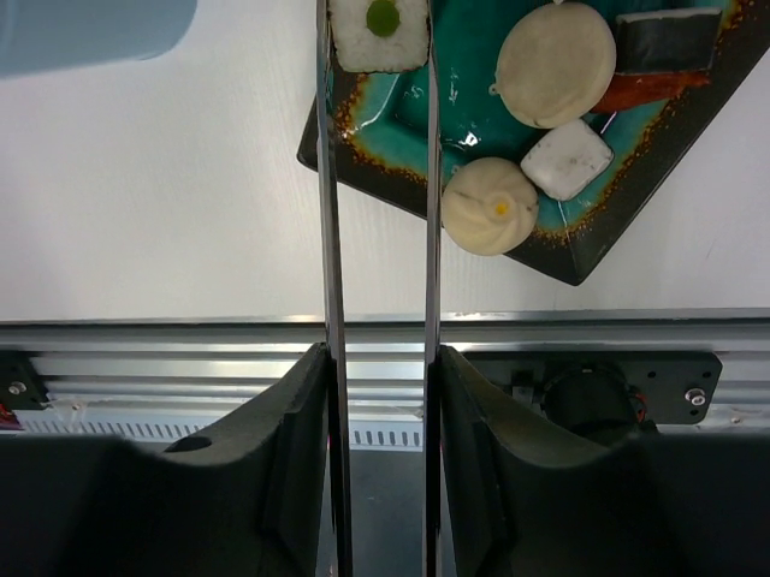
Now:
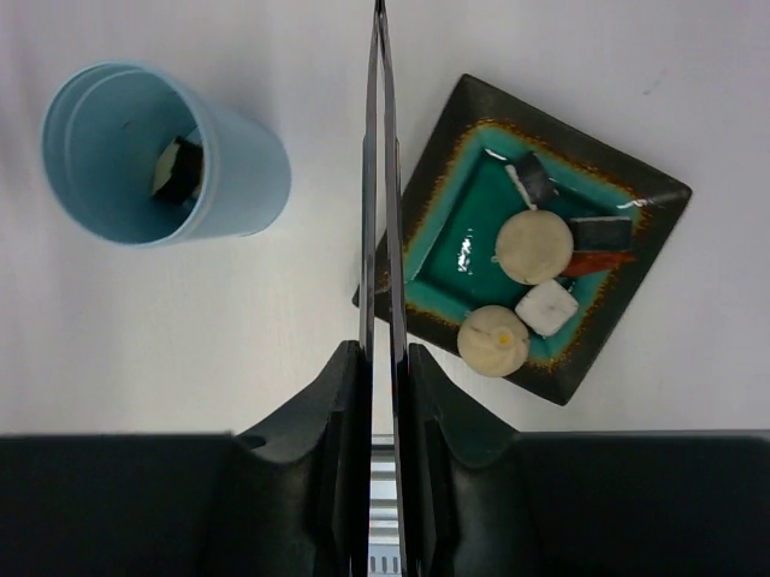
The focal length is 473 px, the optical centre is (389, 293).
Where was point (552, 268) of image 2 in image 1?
[579, 103]
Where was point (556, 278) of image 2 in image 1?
[583, 116]
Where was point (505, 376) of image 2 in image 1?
[502, 253]
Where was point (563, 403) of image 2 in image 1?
[577, 282]
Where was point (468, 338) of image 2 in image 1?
[453, 206]
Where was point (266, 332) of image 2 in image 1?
[200, 198]
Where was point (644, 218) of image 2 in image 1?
[739, 8]
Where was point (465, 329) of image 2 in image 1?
[448, 195]
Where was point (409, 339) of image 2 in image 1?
[378, 205]
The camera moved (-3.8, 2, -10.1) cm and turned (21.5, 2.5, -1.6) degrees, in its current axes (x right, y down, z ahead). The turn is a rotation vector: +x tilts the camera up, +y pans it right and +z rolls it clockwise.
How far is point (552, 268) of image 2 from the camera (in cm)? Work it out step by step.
Match in image 1: (579, 103)
Lens distortion: small
Corrected for the turn = (579, 103) rotated by (-21.5, -2.5, 1.6) degrees = (545, 296)
Shift in y = 296 − 268 = 28 px
Pixels from centre = 296 − 293 = 3 px
Depth = (focal length × move down − pixels from centre × move ahead) / shift = (473 × 2 − 3 × (-10.1)) / 28 = (946 − (-30.3)) / 28 = 976.3 / 28 = 34.9 cm
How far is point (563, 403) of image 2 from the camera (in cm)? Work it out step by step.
Match in image 1: (577, 282)
Lens distortion: small
Corrected for the turn = (577, 282) rotated by (-21.5, -2.5, 1.6) degrees = (563, 471)
Shift in y = 471 − 403 = 68 px
Pixels from centre = 471 − 293 = 178 px
Depth = (focal length × move down − pixels from centre × move ahead) / shift = (473 × 2 − 178 × (-10.1)) / 68 = (946 − (-1797.8)) / 68 = 2743.8 / 68 = 40.4 cm
